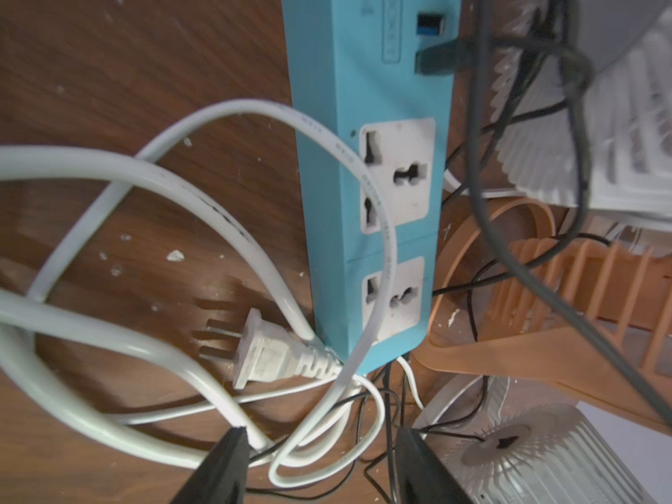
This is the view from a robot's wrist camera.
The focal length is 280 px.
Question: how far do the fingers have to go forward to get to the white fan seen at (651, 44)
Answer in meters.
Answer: 0.032m from the fingertips.

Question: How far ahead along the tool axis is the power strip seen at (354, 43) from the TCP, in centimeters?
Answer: 3.7cm from the fingertips.

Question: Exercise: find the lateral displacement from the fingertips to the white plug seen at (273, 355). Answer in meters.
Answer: Close to 0.019m to the left.

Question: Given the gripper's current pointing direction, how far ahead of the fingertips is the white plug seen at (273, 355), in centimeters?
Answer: I'd say 2.7cm.

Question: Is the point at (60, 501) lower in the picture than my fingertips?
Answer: Yes.

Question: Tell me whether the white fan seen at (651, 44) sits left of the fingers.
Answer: No

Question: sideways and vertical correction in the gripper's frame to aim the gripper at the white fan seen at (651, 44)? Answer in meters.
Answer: Move the gripper 0.091m to the right and 0.103m up.

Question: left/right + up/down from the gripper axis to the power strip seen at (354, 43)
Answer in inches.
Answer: Move 0.4in to the right and 4.1in up.

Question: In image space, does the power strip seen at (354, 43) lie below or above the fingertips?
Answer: In the picture, the power strip seen at (354, 43) is above the fingertips.

